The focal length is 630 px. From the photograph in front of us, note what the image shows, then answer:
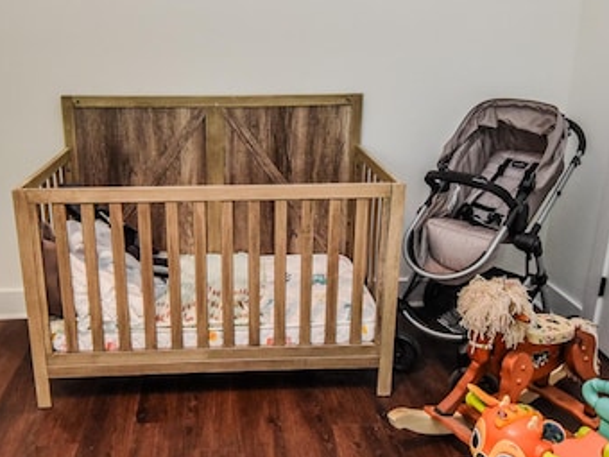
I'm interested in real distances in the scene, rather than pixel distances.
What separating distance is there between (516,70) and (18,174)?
2450mm

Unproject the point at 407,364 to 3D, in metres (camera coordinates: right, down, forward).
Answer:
(0.44, 0.59, 2.79)

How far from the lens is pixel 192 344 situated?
2462 millimetres

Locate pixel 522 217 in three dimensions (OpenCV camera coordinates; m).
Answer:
(0.84, -0.04, 2.54)

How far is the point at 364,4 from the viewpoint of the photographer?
2.92m

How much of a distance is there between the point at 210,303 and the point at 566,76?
2.04 metres

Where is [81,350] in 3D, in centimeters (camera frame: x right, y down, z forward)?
(-87, 47, 240)

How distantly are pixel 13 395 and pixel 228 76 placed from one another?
1679 millimetres

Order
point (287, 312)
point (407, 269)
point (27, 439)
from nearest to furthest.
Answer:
point (27, 439), point (287, 312), point (407, 269)

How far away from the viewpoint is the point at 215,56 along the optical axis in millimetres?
2895

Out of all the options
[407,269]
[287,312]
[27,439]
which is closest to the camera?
[27,439]

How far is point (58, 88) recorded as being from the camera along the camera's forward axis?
282 cm

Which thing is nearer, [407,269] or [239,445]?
[239,445]

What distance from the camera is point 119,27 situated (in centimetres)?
279

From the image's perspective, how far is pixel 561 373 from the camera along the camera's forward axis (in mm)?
2479

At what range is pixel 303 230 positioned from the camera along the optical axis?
7.78 ft

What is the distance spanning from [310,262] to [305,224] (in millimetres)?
154

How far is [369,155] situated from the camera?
9.65ft

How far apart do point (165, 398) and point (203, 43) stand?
158cm

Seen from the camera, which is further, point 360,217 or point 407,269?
point 407,269

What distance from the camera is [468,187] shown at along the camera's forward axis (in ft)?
9.27

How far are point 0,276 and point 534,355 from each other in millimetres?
2465

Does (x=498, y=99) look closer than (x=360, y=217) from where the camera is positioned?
No
